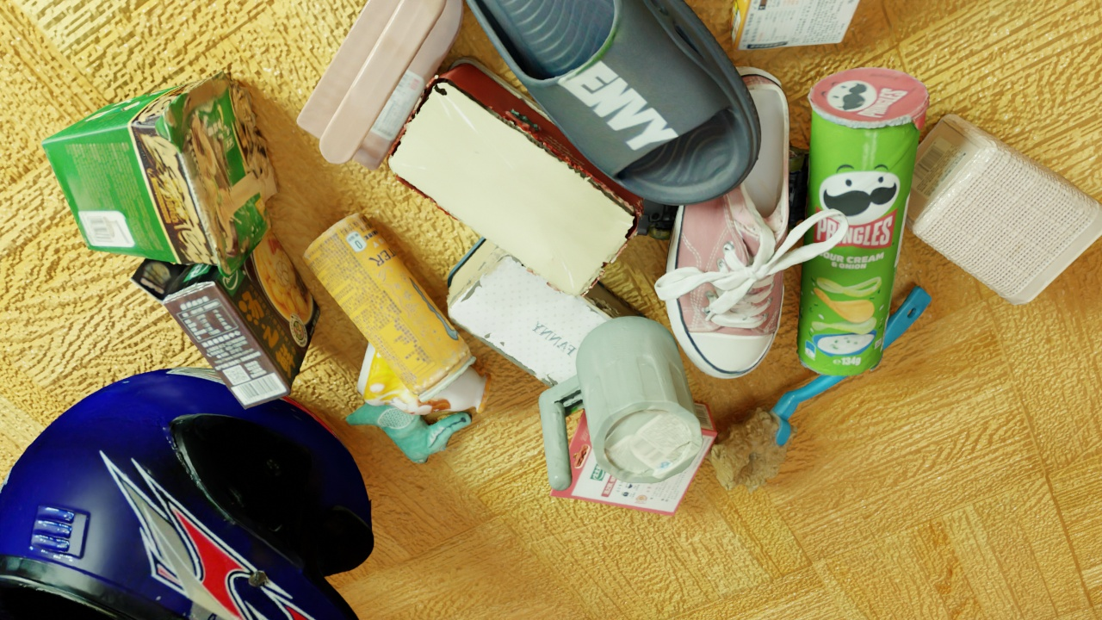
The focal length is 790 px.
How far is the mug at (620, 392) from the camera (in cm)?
59.6
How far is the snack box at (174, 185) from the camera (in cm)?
53.9
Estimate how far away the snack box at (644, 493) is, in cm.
73.5
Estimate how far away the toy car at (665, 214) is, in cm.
59.3
